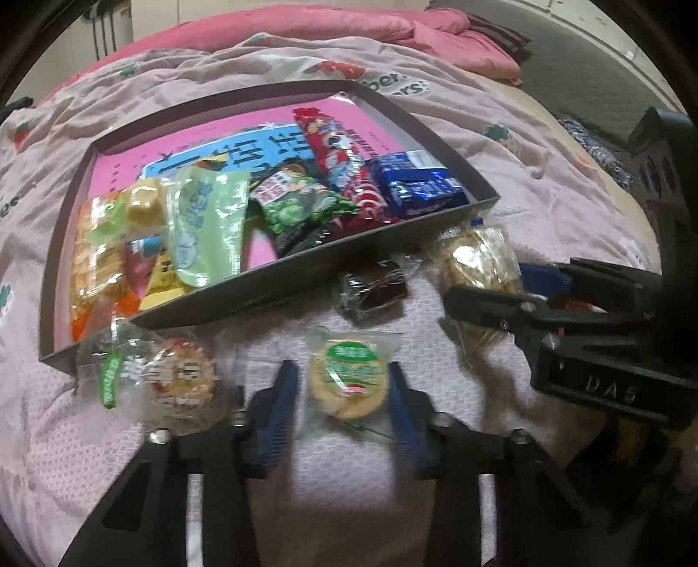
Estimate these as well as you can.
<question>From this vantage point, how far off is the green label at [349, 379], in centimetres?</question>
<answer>10.3</answer>
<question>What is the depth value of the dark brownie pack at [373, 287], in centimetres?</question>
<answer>12.6</answer>
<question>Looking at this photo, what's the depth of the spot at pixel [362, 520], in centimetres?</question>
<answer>9.0</answer>
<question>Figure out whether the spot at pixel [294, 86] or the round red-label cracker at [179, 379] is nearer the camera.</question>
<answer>round red-label cracker at [179, 379]</answer>
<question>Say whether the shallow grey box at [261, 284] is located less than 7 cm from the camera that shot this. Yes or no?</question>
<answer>No</answer>
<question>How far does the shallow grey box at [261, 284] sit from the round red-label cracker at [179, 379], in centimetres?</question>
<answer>5.4</answer>
